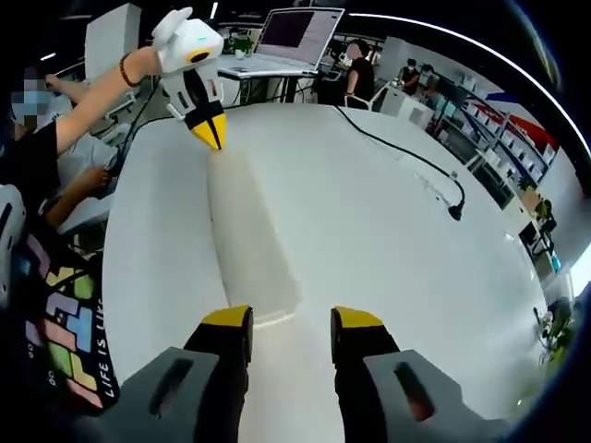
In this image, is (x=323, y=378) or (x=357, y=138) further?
(x=357, y=138)

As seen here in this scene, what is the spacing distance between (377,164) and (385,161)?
43mm

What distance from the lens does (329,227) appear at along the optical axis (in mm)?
238

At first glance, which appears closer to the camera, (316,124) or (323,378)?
(323,378)

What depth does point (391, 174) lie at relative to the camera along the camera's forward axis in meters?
0.357

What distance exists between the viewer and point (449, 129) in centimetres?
307.6

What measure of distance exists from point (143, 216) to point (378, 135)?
1.939 ft

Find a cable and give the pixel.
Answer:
(399,149)

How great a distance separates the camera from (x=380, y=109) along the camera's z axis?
260.6 centimetres

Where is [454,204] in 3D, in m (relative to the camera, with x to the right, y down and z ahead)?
(0.397, -0.041, 0.357)

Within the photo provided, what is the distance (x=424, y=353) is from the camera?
5.67 inches

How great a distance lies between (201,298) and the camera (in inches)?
6.16

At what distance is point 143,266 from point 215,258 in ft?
0.281

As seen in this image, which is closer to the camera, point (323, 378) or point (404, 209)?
point (323, 378)

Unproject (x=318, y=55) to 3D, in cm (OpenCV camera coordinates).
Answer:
(6.9, -46.5, 39.7)

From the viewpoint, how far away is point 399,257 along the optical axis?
22.7 centimetres

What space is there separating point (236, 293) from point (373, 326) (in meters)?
0.113

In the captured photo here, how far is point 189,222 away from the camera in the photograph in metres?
0.206

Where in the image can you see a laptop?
[293,29]
